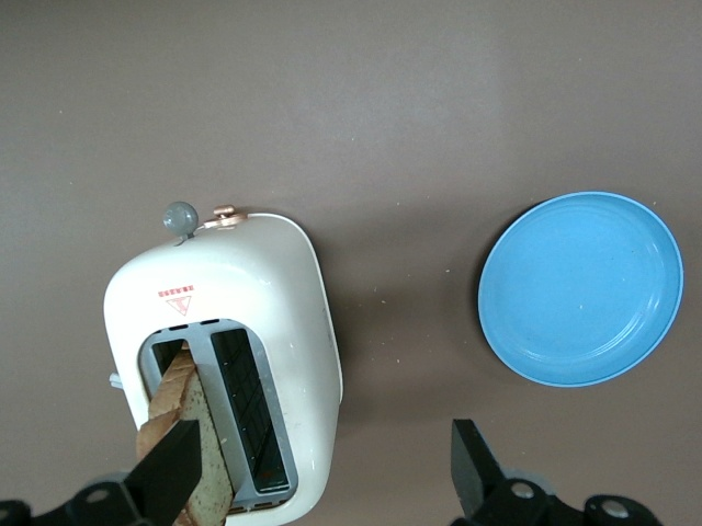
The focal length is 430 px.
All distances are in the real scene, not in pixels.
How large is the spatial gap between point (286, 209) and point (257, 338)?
175 millimetres

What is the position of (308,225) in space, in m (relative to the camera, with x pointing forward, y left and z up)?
(0.424, 0.046, 0.042)

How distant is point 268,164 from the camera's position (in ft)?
1.35

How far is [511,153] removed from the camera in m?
0.41

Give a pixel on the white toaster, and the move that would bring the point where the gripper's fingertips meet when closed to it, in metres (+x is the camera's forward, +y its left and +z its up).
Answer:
[297, 318], offset (0.129, 0.029, 0.027)

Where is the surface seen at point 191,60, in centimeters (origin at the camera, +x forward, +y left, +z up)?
(39.1, 15.1, 19.2)

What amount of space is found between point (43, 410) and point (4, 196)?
0.790ft

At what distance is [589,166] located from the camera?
1.334 feet

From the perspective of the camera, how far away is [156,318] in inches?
10.84

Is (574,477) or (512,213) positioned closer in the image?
(512,213)

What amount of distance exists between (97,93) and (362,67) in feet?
0.83

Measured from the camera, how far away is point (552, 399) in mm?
464

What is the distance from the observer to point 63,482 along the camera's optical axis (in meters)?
0.50

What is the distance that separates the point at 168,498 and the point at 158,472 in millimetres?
12

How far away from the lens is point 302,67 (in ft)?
1.28

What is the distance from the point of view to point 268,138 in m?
0.41

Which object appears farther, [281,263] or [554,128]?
[554,128]

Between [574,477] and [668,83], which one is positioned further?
[574,477]
